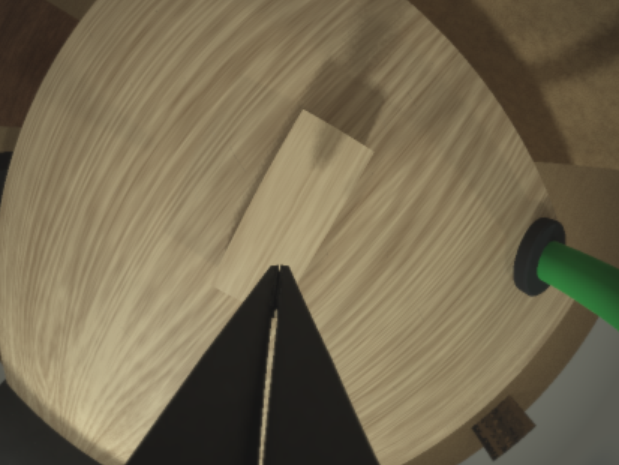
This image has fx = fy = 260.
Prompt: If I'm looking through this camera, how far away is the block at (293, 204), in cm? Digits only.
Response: 15.0

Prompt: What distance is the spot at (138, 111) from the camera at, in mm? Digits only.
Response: 148

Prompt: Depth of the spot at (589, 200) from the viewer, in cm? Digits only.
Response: 129.1

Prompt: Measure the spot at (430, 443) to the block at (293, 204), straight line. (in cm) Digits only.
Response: 46.7

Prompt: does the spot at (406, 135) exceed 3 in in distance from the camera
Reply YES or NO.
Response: YES

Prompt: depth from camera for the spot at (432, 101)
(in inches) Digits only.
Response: 6.5

